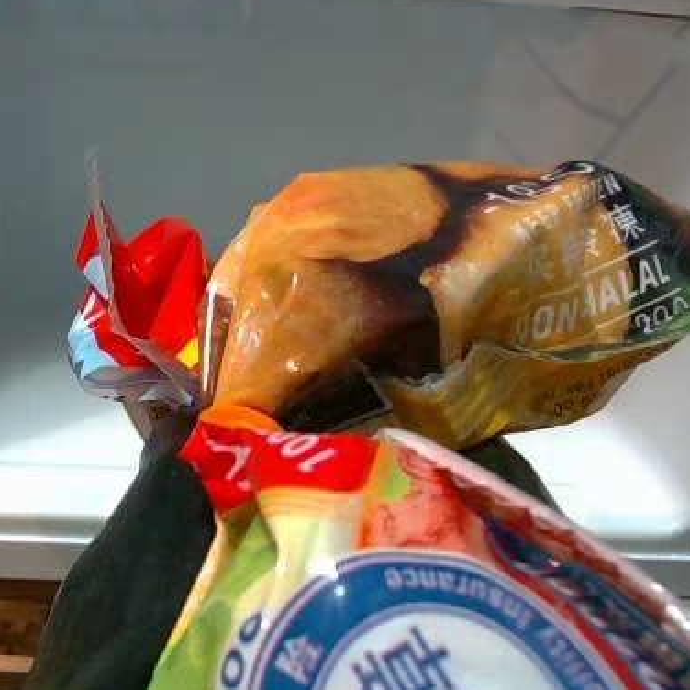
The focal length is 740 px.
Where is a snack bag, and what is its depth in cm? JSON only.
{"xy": [454, 301], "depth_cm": 6.9}
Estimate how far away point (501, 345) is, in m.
0.07
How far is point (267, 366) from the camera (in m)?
0.07
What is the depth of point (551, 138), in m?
0.38
